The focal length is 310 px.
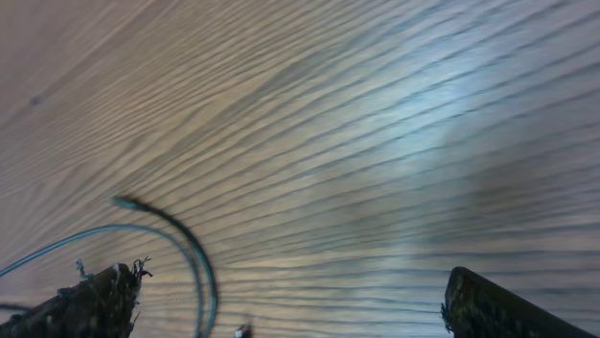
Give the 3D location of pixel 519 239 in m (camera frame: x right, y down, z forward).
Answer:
(0.105, 0.034, 0.149)

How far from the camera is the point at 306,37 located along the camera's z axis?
189mm

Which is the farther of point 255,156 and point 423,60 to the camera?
point 255,156

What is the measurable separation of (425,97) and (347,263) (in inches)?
4.14

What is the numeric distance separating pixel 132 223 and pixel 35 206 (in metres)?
0.178

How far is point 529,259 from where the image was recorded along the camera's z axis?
0.148m

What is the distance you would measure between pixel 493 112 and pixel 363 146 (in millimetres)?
65

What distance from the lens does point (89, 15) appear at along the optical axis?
28.2cm

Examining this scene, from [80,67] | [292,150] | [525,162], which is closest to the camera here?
[525,162]

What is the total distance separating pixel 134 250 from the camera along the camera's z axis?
0.282 metres

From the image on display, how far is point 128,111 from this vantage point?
269 millimetres

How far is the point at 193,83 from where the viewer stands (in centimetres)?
23.2

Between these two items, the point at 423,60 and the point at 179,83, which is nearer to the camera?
the point at 423,60

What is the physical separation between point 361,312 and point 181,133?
0.182 metres

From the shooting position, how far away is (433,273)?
16.8 centimetres

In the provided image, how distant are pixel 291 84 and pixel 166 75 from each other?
0.375 ft

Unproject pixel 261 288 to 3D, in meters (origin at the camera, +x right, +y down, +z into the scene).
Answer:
(-0.028, 0.085, 0.221)

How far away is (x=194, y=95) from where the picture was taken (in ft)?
0.766

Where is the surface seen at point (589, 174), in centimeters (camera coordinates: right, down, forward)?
(12.6, 0.2, 13.6)

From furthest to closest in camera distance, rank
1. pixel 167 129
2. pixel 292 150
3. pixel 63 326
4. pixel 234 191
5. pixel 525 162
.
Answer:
1. pixel 167 129
2. pixel 234 191
3. pixel 292 150
4. pixel 525 162
5. pixel 63 326

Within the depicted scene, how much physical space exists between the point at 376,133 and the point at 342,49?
0.053 meters

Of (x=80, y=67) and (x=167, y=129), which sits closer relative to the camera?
(x=167, y=129)

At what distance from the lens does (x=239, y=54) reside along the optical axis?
0.695ft
